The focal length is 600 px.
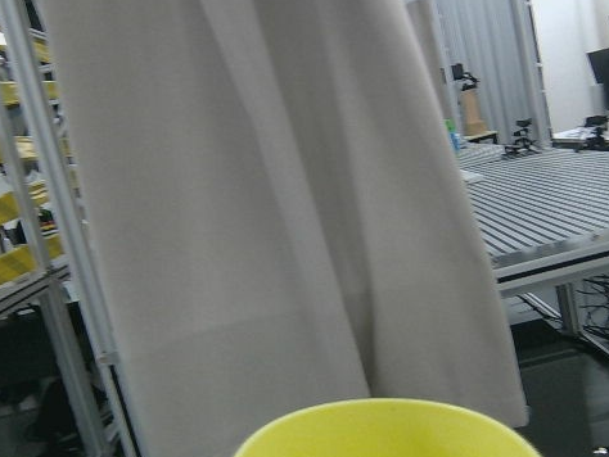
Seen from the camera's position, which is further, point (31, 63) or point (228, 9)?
point (31, 63)

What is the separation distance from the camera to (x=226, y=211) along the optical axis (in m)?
0.92

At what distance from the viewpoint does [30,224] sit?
6.979 feet

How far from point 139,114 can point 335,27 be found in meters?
0.32

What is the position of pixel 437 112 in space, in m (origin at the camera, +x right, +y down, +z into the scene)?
(0.186, -0.163, 0.823)

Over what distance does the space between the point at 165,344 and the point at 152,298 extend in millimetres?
74

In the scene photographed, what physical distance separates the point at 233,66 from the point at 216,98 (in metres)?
0.10

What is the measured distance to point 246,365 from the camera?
952mm

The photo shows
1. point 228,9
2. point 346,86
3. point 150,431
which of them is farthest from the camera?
point 150,431

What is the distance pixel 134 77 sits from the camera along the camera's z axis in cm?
90.3

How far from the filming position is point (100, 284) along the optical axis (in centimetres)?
93.3

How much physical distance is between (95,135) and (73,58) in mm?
113

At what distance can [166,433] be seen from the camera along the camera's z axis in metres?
0.93

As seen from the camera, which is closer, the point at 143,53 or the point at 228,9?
the point at 228,9

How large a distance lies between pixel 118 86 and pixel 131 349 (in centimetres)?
39.5

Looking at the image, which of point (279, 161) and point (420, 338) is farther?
point (420, 338)

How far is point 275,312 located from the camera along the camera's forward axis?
93.4cm

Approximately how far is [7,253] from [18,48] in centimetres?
132.4

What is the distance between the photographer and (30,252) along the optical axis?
2139 mm

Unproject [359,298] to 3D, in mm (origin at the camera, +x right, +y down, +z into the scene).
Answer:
(85, 109, 929)

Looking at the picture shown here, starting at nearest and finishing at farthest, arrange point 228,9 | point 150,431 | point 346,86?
point 228,9 → point 346,86 → point 150,431

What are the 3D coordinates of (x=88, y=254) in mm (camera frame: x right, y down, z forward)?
(-329, 40, 930)

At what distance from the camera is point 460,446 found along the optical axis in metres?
0.15
